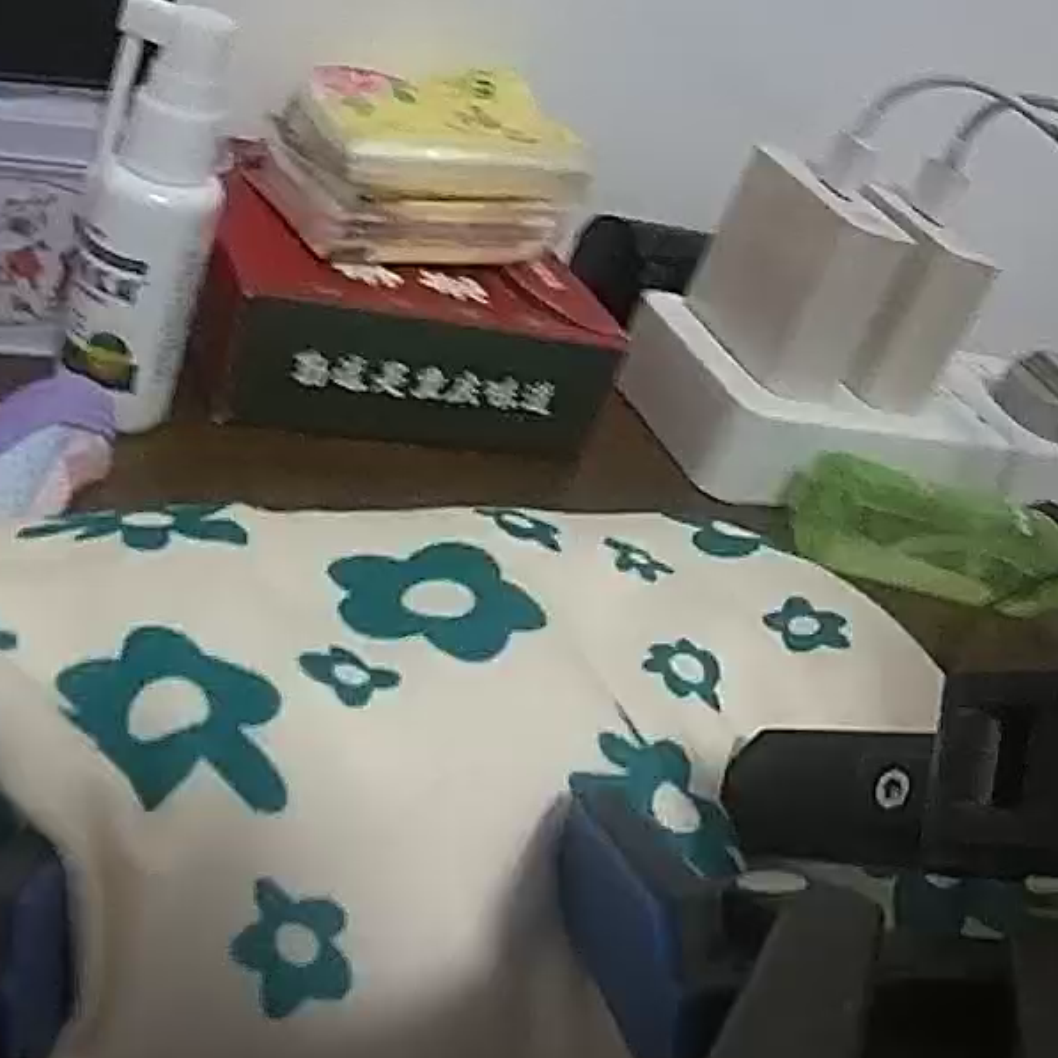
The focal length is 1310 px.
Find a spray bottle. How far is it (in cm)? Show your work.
Pixel: (149, 210)
Edges: (113, 399), (191, 6)
Span in pixels = √((191 − 113)² + (399 − 6)²) = 401 px
True span ≈ 8.5 cm
Depth = focal length × true span / span in pixels = 1310 × 8.5 / 401 = 27.8 cm
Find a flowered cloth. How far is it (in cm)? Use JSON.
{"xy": [357, 970], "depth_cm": 13.1}
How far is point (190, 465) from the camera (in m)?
0.281
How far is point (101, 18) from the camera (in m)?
0.260
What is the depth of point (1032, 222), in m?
0.452
